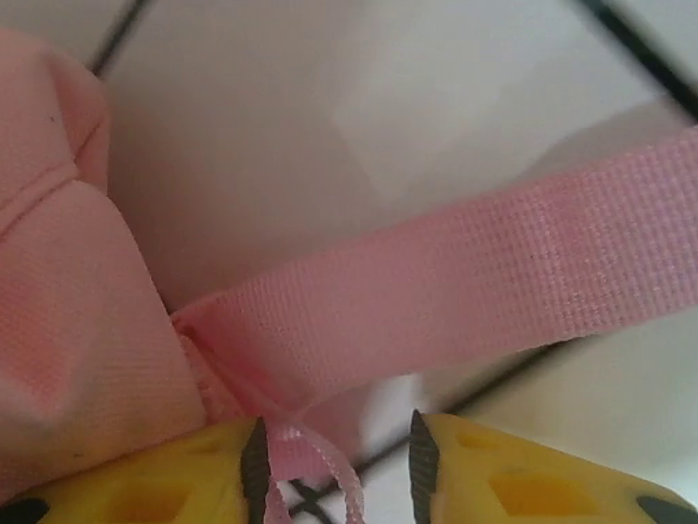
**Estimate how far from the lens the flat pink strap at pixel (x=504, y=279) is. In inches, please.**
Roughly 3.4 in from the viewpoint.

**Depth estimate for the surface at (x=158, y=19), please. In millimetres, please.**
Somewhere near 105 mm.

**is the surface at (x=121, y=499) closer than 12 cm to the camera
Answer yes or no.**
yes

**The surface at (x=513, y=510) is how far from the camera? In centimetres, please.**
I'd say 7.2 cm.

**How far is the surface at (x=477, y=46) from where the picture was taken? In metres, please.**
About 0.085 m.

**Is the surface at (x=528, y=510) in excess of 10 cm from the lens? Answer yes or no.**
no

